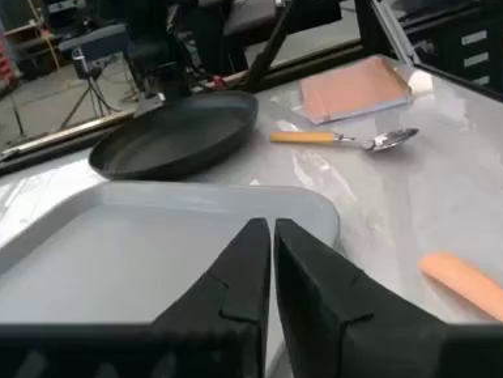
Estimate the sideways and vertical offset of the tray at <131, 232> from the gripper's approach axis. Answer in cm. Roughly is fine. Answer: 13 to the left and 18 down
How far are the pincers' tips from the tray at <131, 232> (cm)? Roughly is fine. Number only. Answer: 40
